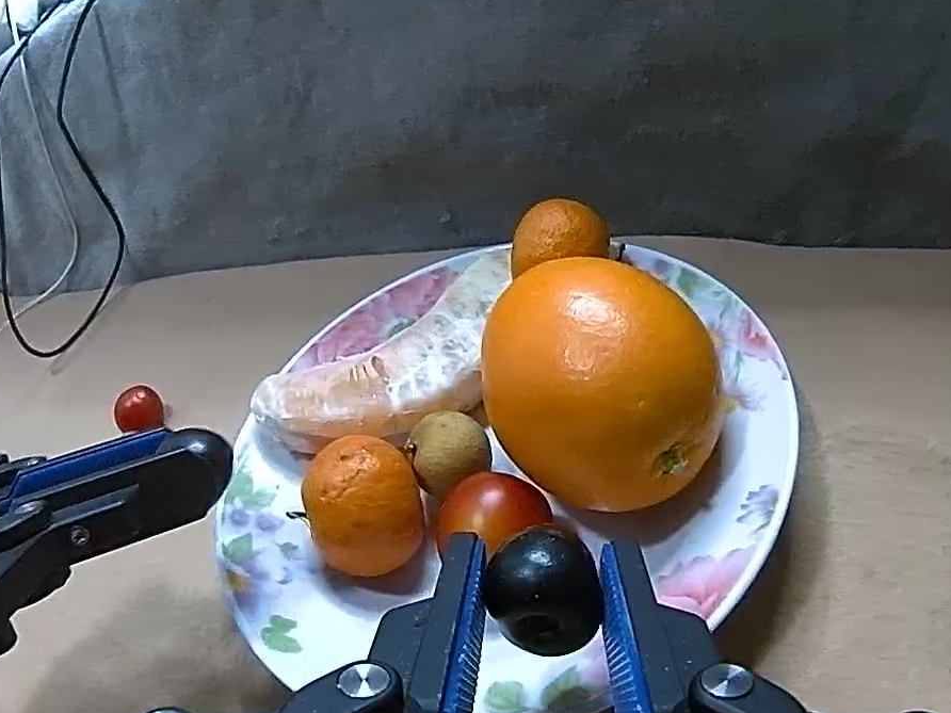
If I drag the peeled citrus segment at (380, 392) straight away from the dark round fruit at (540, 580), which way does it move in the image, right or left? Left
Should a gripper that must stay clear of the dark round fruit at (540, 580) avoid moving left from the peeled citrus segment, as seen by the camera? No
If the two were slid sideways, each keeping its distance from the camera, until they overlapped in the picture, which of the dark round fruit at (540, 580) or the peeled citrus segment would be partly hidden? The peeled citrus segment
With equal real widths, which would appear wider in the image: the dark round fruit at (540, 580) or the peeled citrus segment? The dark round fruit
Reading the photo left to right like a line of English text, do you come to the flowered plate at (303, 618) before or after the photo's centre? Before
If the picture loses rows of pixels from its top, does the dark round fruit at (540, 580) outlast the peeled citrus segment? Yes
